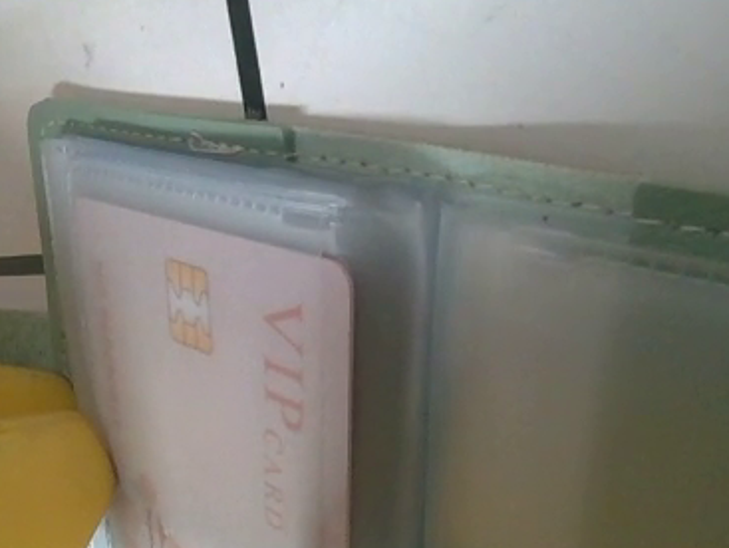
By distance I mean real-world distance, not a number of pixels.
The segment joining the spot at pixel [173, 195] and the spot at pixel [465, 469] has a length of 2 inches.
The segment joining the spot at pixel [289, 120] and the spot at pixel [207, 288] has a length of 1 inch.
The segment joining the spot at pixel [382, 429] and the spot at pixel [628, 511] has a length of 1 inch.
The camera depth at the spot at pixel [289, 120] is 4 inches.
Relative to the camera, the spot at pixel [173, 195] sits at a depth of 4 inches.
